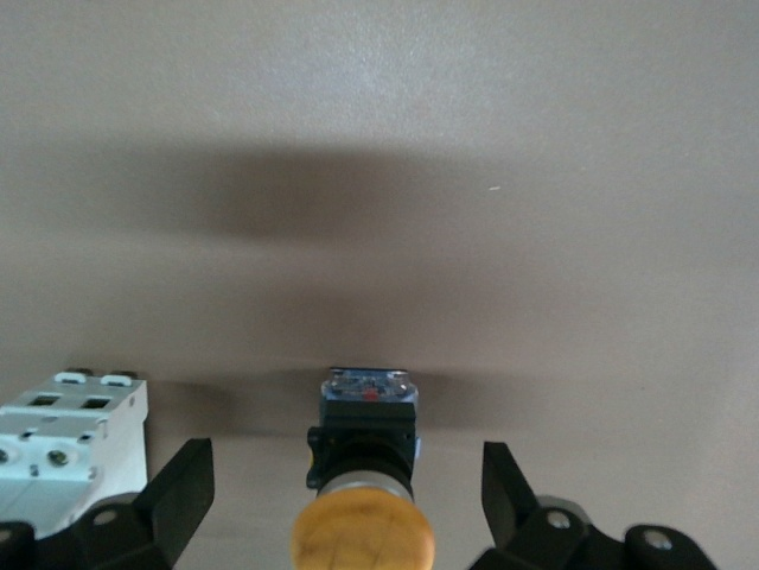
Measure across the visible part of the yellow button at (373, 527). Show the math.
Physical span ≈ 3.6 cm
Edge pixels: (292, 527), (431, 527)
Span in the image = 431 − 292 = 139 px
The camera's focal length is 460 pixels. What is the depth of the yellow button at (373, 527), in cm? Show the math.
Distance from the camera = focal length × physical span ÷ span in the image = 460 × 3.6 ÷ 139 = 11.9 cm
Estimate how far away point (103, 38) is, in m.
0.147
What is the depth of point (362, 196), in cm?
16.7
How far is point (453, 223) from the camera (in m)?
0.172
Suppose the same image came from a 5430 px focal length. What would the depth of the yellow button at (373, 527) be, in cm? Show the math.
Distance from the camera = focal length × physical span ÷ span in the image = 5430 × 3.6 ÷ 139 = 140.6 cm
